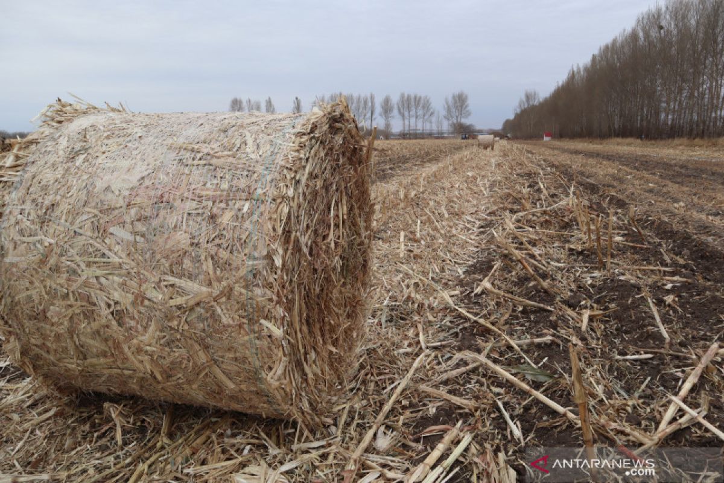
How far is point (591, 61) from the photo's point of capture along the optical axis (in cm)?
6894

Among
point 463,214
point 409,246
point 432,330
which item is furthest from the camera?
point 463,214

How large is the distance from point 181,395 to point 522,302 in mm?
3251

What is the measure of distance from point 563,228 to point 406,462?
505 cm

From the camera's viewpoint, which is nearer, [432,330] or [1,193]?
[1,193]

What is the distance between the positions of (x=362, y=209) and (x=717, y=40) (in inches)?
1717

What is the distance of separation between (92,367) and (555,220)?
6316mm

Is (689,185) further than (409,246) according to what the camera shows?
Yes

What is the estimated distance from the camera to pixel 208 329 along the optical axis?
2.44 metres

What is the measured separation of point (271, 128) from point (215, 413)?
2014mm

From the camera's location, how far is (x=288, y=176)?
256 centimetres

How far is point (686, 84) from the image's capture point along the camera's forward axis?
124 feet

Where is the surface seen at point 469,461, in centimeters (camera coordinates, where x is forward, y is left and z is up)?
(263, -64, -132)

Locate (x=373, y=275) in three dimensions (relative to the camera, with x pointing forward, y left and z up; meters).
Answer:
(5.12, -0.13, -0.40)

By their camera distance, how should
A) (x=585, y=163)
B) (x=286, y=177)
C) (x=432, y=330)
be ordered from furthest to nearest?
(x=585, y=163), (x=432, y=330), (x=286, y=177)

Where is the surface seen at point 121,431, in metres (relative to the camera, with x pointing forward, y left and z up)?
(3.00, 1.65, -1.30)

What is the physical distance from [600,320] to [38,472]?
14.8ft

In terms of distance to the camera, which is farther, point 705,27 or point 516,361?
point 705,27

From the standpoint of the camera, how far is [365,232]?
3951 mm

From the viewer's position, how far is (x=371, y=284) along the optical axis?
4246 mm

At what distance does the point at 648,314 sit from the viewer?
4066 millimetres

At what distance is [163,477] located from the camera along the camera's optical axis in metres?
2.61

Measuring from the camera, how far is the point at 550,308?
4.27 m
